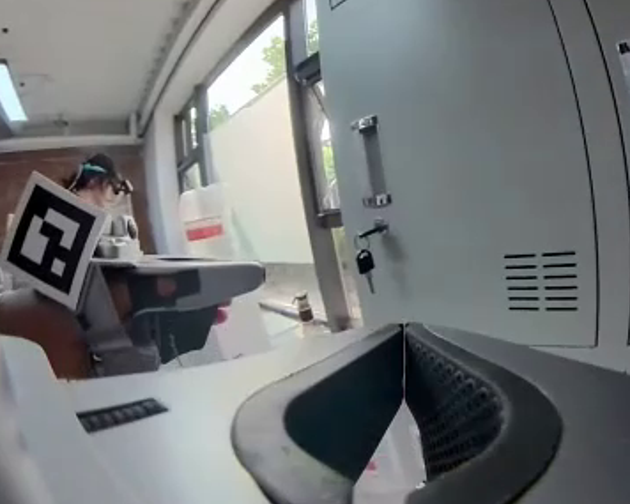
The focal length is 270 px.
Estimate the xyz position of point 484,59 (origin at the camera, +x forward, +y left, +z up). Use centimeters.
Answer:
(16.3, -14.2, 17.2)

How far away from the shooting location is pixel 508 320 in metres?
0.221

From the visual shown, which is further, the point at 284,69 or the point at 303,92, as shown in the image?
the point at 284,69

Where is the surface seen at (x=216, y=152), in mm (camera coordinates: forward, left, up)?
(2606, 1009, 922)

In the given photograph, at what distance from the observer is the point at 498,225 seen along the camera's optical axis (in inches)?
8.03

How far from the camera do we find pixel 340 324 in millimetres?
1637

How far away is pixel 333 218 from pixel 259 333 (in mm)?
768

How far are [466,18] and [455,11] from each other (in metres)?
0.016

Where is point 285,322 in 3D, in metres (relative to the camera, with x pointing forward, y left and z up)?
(1.990, 0.213, -0.497)

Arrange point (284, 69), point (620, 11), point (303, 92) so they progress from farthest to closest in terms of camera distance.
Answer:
point (284, 69) > point (303, 92) > point (620, 11)

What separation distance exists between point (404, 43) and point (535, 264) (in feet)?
0.886

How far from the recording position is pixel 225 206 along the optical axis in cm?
147.5

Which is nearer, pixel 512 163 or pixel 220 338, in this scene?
pixel 512 163

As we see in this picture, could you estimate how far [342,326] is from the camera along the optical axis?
5.371 ft

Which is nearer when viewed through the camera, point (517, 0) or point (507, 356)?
point (507, 356)

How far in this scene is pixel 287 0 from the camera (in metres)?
1.259

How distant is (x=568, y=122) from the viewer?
12.8 cm

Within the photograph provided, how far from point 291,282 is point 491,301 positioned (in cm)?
187.3

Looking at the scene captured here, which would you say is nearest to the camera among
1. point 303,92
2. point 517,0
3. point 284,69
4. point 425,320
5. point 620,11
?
point 620,11

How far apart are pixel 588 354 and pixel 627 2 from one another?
0.327 meters

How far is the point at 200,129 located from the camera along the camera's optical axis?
2713 mm

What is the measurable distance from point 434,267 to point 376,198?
105 mm

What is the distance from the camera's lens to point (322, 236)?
153.9cm
